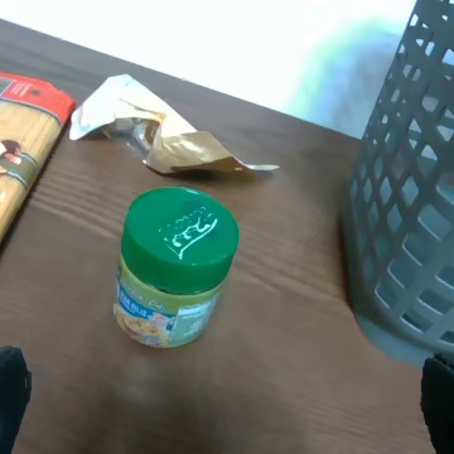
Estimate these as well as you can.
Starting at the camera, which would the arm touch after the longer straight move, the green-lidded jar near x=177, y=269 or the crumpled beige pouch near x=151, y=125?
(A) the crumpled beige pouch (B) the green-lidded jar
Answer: A
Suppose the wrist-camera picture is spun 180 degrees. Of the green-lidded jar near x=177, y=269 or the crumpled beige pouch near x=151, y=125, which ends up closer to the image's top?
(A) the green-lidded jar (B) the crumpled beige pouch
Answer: A
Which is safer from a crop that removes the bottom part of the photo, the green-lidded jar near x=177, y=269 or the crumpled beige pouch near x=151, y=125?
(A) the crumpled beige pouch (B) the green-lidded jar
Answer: A
